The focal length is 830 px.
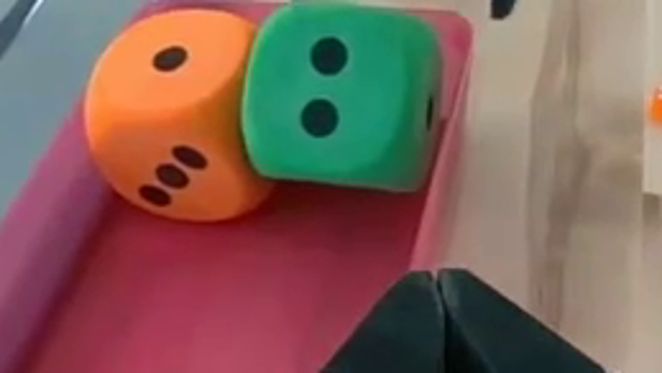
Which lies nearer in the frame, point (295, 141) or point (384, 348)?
point (384, 348)

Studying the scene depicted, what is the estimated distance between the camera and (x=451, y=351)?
86 mm

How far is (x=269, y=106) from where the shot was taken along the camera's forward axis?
1.211 feet

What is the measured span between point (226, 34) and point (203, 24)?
1.7 centimetres

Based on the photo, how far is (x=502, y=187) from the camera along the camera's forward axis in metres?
0.416

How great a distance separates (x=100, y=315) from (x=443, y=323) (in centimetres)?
34.5

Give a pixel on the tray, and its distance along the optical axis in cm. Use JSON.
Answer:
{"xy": [177, 341], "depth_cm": 39.1}

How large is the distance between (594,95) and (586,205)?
0.076 meters

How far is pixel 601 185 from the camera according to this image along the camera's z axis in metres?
0.406

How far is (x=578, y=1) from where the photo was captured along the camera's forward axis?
49.5 centimetres

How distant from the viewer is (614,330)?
0.356 meters

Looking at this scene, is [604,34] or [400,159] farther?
[604,34]

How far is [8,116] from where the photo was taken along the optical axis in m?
1.871

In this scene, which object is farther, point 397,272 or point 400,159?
point 397,272

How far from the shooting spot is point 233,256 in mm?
416

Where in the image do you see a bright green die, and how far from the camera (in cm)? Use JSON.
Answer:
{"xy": [338, 98], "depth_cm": 36.3}

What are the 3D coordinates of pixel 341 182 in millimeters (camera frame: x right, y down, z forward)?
(5, -2, 365)

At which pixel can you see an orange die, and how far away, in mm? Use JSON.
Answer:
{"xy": [177, 116], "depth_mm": 376}

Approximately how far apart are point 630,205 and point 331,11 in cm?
17.1

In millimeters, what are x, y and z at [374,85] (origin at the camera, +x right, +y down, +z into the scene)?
(19, -45, 363)
